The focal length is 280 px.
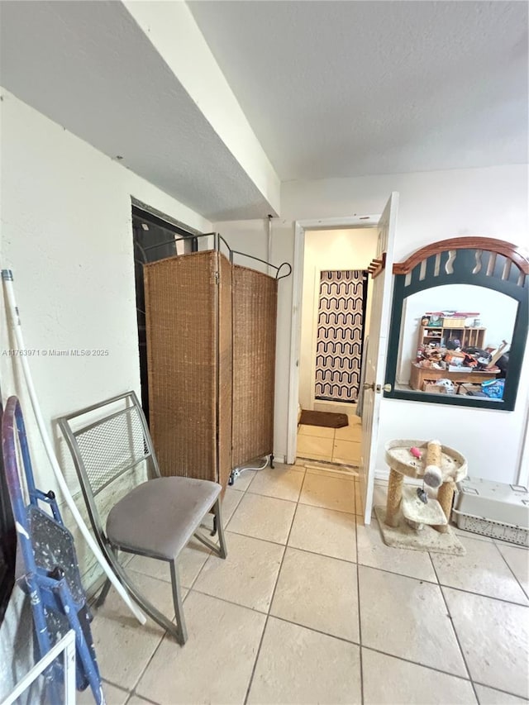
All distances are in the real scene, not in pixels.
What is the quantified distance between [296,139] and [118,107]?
104cm

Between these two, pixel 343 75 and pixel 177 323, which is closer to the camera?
pixel 343 75

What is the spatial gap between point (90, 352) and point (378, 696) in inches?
70.0

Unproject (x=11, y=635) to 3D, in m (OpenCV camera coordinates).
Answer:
(-0.78, 0.87, 0.86)

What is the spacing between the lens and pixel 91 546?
43.6 inches

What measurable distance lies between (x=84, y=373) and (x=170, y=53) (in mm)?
1236

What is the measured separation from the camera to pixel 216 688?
3.37 ft

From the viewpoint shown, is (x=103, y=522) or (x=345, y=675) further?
(x=103, y=522)

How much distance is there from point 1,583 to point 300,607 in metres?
1.19

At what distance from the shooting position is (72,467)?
1.28m

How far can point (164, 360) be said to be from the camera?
1.69m

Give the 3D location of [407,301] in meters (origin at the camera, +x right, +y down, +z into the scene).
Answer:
(1.08, -0.39, 2.13)

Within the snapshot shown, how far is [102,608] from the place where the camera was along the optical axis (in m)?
1.29

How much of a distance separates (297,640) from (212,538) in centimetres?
70

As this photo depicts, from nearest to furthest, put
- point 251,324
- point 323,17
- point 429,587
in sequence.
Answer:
point 323,17 < point 429,587 < point 251,324

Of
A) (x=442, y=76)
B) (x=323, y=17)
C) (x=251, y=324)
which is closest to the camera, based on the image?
(x=323, y=17)

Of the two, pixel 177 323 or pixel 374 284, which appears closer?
pixel 177 323

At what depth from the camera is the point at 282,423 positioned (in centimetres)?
252

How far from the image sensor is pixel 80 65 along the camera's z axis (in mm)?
827

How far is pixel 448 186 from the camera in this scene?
1.98 m

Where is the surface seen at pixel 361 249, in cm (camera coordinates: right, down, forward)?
(118, -126, 343)

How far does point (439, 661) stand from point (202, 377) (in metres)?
1.60

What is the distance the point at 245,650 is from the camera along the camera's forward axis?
114 centimetres
